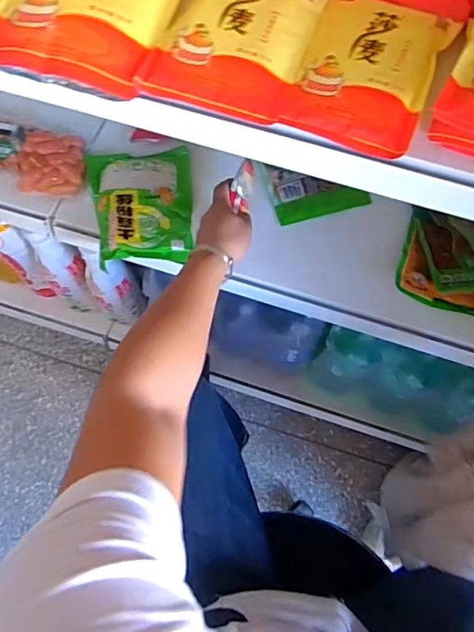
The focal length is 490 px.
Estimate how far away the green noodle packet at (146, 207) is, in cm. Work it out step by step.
Edges: (180, 145), (180, 264)
Actual size ≈ 16.6 cm
Size in the image = 264 - 145 = 119 px
Depth = focal length * actual size / size in the image = 490 * 16.6 / 119 = 68.4 cm
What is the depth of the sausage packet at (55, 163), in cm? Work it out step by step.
Edges: (16, 164), (85, 164)
Actual size ≈ 9.9 cm
Size in the image = 85 - 16 = 69 px
Depth = focal length * actual size / size in the image = 490 * 9.9 / 69 = 70.3 cm
